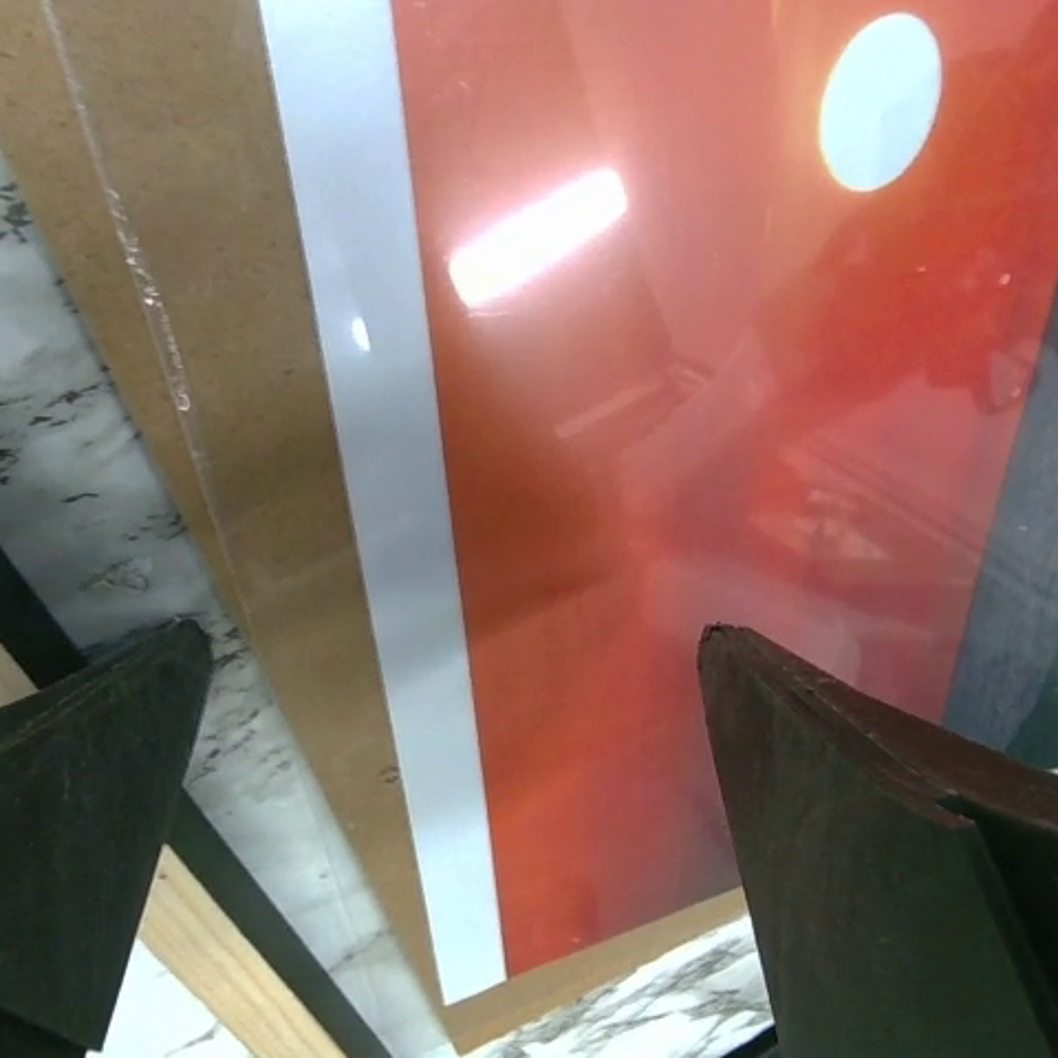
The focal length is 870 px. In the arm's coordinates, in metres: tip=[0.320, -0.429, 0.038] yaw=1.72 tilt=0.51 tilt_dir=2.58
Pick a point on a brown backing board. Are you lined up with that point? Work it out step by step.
Brown backing board: at (175, 87)
Spot straight below the gripper: (433, 609)
Error right in the image ≈ -0.031 m
Error up in the image ≈ 0.087 m
Image right, in the arm's axes = (cos(yaw), sin(yaw)) = (cos(1.72), sin(1.72)) = (-0.149, 0.989)
Image up, in the arm's axes = (-sin(yaw), cos(yaw)) = (-0.989, -0.149)
Move = error right * image right + error up * image up = -0.031 * (-0.149, 0.989) + 0.087 * (-0.989, -0.149) = (-0.081, -0.044) m
New position = tip + move = (0.320, -0.429) + (-0.081, -0.044) = (0.239, -0.473) m
Distance to move = sqrt((-0.081)^2 + (-0.044)^2) = 0.092 m
Lined up (within 0.02 m)? 0.092 >= 0.02, so no
